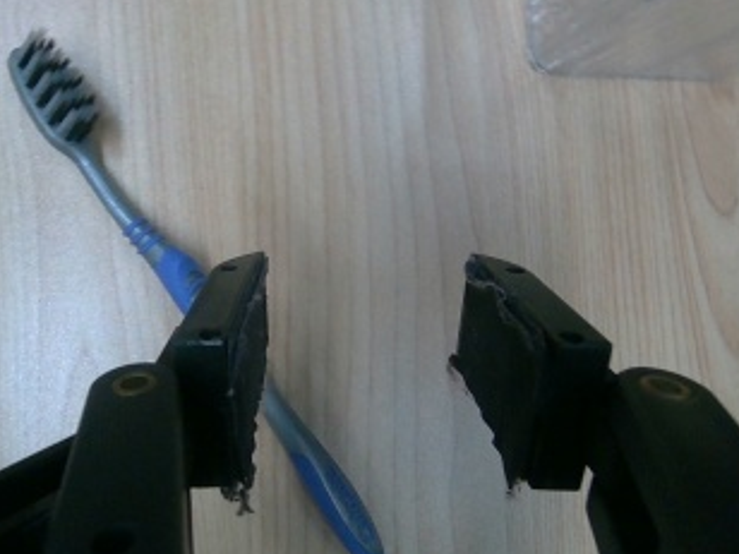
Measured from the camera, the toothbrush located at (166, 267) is 14.1 centimeters away.
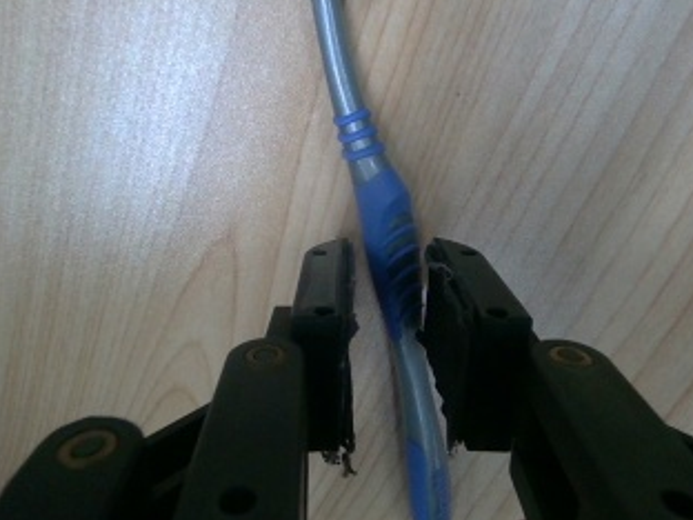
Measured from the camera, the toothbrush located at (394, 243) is 8.7 centimeters away.
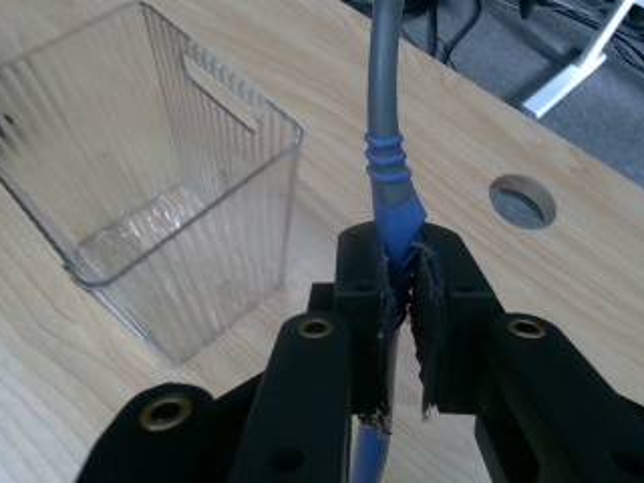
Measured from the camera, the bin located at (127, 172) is 25.4 centimeters away.
